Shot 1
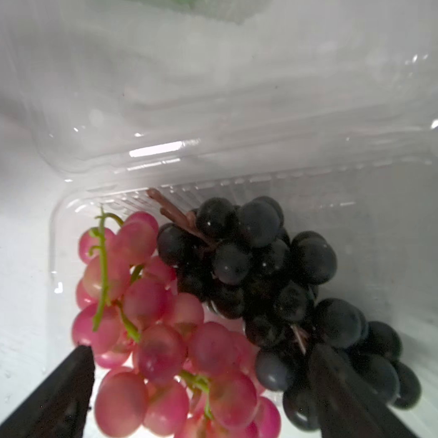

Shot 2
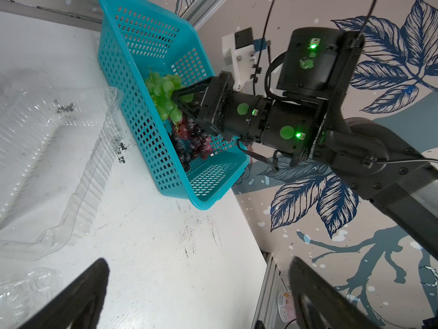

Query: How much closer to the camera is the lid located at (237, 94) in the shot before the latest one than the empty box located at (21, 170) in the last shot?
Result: 1.8 inches.
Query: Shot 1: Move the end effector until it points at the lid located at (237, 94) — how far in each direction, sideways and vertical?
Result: 0.8 inches right, then 2.5 inches up.
